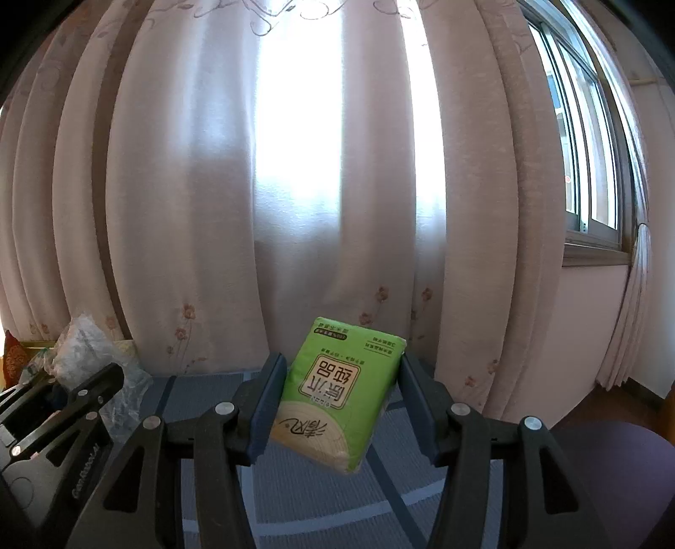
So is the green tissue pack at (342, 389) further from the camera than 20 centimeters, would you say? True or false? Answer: False.
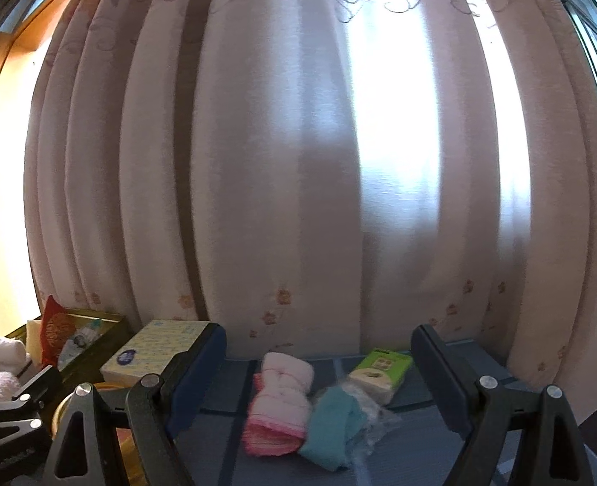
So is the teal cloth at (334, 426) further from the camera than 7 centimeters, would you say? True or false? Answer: True.
